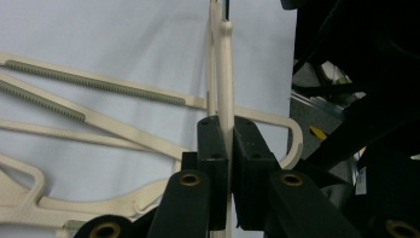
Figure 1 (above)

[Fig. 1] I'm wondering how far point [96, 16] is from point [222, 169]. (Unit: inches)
10.1 inches
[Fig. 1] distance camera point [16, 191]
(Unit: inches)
6.6 inches
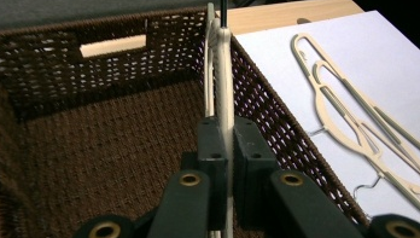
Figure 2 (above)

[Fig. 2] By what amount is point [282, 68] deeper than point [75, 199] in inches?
8.7 inches
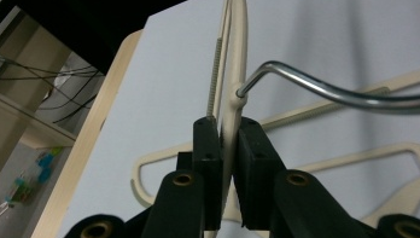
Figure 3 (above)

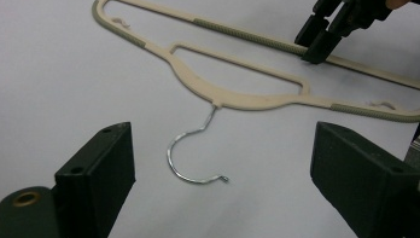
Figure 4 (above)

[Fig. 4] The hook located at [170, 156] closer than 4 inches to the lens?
no
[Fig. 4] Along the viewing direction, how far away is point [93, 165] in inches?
2.7 inches
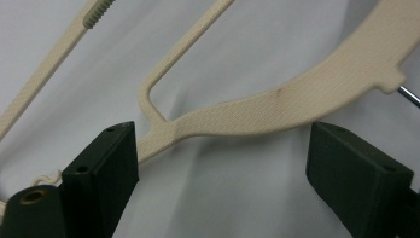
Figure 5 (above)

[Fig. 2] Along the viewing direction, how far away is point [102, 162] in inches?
12.1 inches
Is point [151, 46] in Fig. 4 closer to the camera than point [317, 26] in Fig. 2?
yes
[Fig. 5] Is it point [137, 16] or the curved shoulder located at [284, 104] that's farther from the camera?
point [137, 16]
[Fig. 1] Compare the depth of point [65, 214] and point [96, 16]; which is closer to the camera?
point [65, 214]
